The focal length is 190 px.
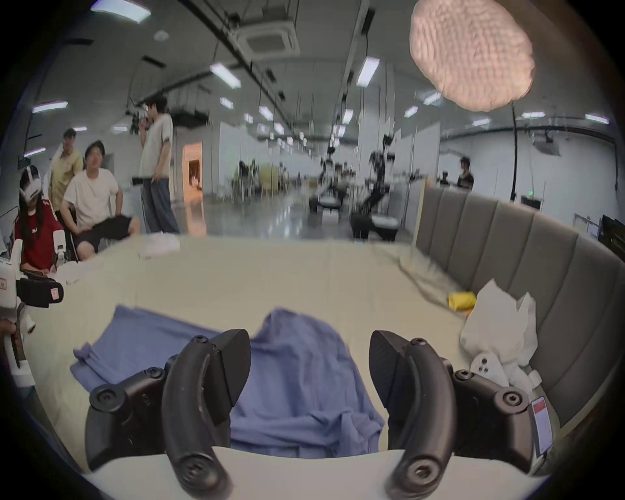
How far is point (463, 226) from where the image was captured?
21.82 inches

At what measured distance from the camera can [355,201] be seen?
4.22 m

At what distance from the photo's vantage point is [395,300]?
0.51 m

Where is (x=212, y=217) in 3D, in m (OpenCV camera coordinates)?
(-2.203, -0.712, 3.630)

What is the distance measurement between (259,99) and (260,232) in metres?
5.99

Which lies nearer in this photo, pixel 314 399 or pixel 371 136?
pixel 314 399

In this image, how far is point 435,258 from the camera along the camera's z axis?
0.73 metres

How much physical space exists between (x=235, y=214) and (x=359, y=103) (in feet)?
18.18

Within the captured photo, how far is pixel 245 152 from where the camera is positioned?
6.16 metres

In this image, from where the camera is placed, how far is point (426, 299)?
0.50 m

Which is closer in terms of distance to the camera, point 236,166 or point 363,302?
point 363,302

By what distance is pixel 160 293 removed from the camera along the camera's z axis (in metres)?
0.45

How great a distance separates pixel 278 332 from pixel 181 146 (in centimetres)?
827.2

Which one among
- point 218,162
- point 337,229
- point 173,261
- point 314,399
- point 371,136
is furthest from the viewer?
point 218,162

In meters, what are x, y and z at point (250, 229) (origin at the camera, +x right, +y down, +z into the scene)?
(-1.010, -0.341, 2.868)

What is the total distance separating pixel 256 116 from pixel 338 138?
10.660 ft

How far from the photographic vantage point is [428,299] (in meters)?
0.50

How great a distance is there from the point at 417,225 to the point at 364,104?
5717 millimetres

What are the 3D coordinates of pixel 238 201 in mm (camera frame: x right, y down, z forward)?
(-2252, -1477, 5228)

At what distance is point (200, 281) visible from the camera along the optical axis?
539 mm

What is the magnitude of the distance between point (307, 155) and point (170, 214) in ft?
19.40

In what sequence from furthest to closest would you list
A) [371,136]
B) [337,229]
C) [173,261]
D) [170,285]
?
[371,136] > [337,229] > [173,261] > [170,285]

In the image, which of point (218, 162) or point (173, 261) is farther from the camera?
point (218, 162)
